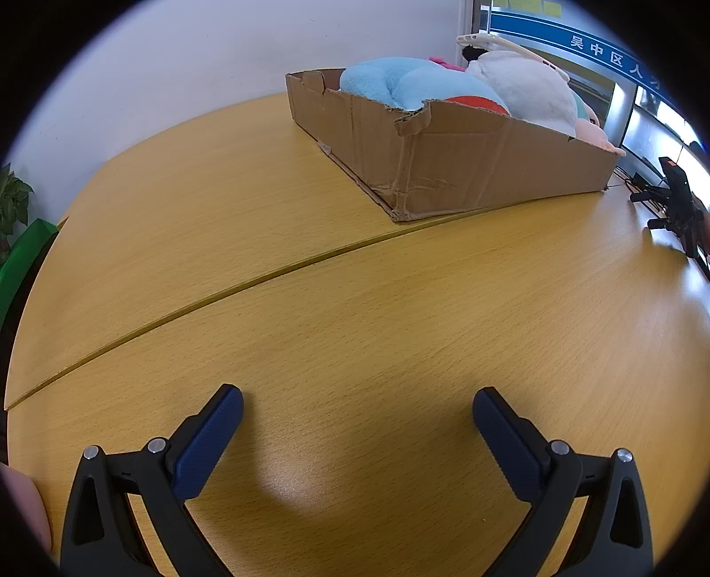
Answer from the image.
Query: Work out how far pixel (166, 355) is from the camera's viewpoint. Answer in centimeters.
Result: 12.3
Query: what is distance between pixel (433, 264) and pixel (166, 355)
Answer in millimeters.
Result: 163
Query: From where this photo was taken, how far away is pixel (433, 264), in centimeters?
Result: 16.0
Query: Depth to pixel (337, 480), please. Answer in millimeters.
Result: 94
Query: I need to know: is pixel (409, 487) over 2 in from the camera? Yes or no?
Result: Yes.
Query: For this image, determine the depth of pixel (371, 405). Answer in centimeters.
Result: 11.3
